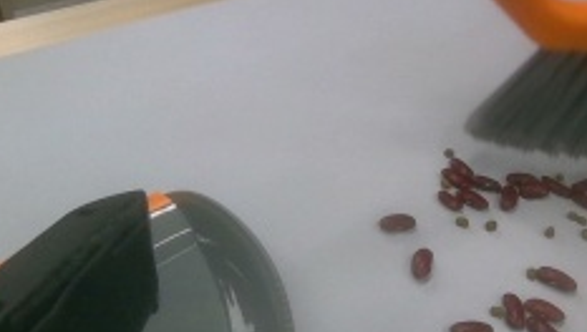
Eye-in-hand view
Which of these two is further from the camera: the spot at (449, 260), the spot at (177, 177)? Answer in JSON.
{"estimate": "spot at (177, 177)"}
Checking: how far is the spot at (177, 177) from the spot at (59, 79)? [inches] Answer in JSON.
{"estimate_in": 4.8}
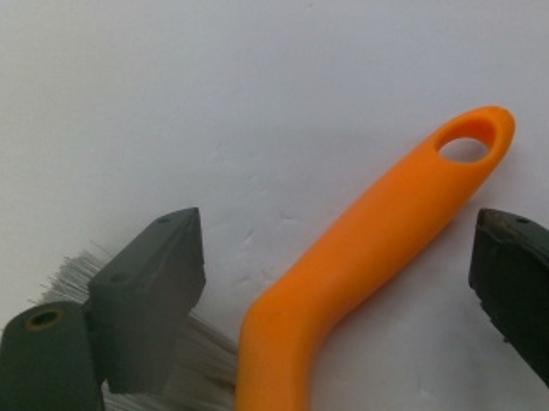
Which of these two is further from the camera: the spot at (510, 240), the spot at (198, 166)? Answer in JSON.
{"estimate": "spot at (198, 166)"}
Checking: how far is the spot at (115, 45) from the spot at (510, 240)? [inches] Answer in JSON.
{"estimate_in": 7.9}
